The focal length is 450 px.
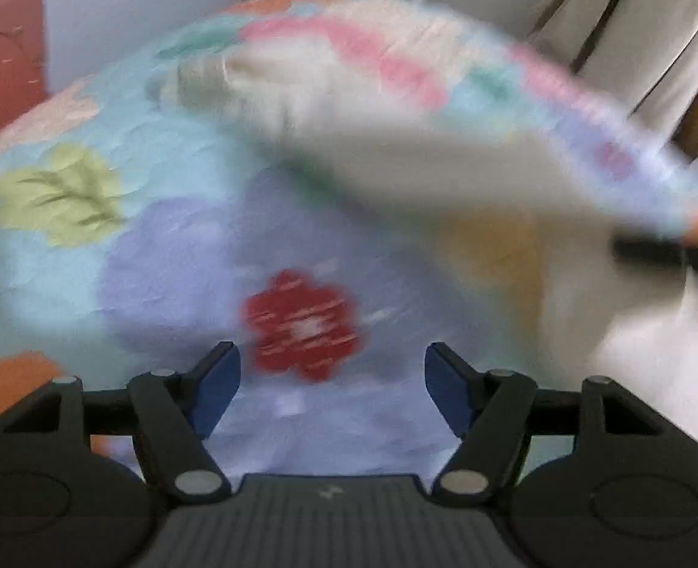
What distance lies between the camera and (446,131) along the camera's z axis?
0.910ft

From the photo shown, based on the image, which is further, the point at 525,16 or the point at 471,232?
the point at 525,16

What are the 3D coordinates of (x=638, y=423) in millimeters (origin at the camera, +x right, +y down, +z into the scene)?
(61, 30, 78)

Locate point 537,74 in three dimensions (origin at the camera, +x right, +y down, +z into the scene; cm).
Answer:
(20.6, -22.1, 42.2)

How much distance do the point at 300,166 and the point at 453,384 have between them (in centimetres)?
14.1

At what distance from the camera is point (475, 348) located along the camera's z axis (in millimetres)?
191

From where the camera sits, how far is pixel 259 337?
0.161 m

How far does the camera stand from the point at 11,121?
195mm

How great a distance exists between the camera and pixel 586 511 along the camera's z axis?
0.055 m

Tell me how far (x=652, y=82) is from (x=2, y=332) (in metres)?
0.826

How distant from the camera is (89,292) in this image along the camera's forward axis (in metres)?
0.145

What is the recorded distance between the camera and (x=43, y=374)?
0.402 feet

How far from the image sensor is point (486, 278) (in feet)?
0.710

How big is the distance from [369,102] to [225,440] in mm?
215

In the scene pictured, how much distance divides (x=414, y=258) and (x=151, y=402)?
0.485 feet

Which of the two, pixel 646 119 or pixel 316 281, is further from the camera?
pixel 646 119

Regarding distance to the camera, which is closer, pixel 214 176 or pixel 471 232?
pixel 214 176

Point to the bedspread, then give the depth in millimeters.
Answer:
(178, 260), 167 millimeters
